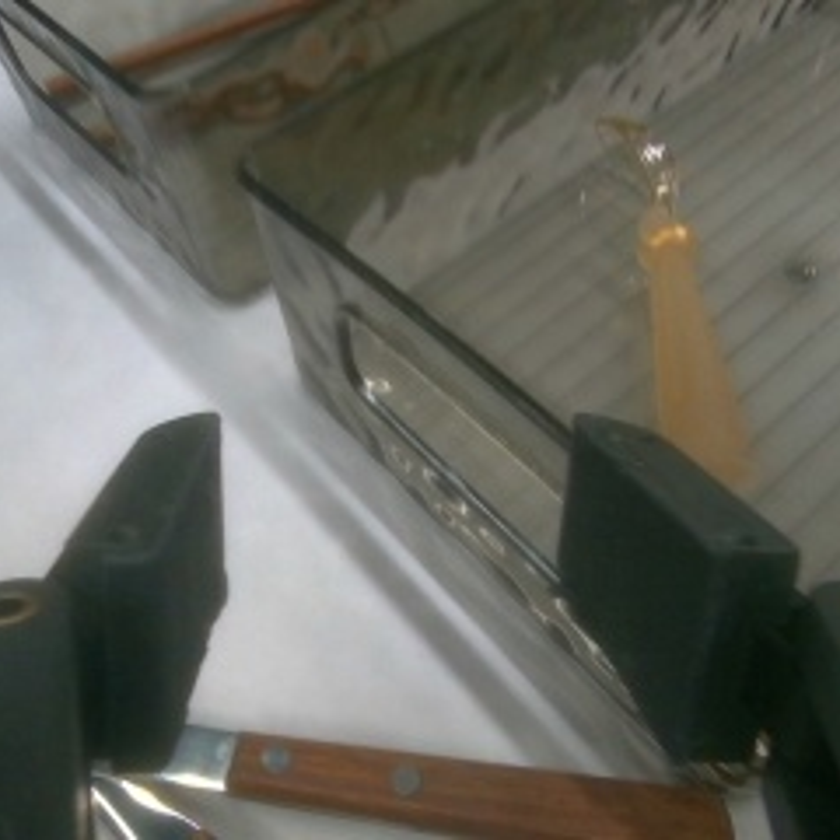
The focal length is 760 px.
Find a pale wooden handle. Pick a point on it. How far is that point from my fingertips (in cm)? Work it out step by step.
Where the fingertips would meet: at (384, 464), depth ~ 11.2 cm
Pale wooden handle: at (698, 411), depth ~ 19.2 cm
Ahead = object depth - fingertip depth = 19.2 - 11.2 = 8.0 cm
Right of the fingertips ~ 8.6 cm
Down from the fingertips ~ -0.9 cm
Total distance = sqrt(ahead**2 + right**2 + down**2) = sqrt(8.0**2 + 8.6**2 + (-0.9)**2) = 11.8 cm
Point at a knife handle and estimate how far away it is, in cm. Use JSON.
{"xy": [456, 796], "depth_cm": 15.0}
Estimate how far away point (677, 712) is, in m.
0.08
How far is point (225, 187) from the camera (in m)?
0.20
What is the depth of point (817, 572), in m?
0.17
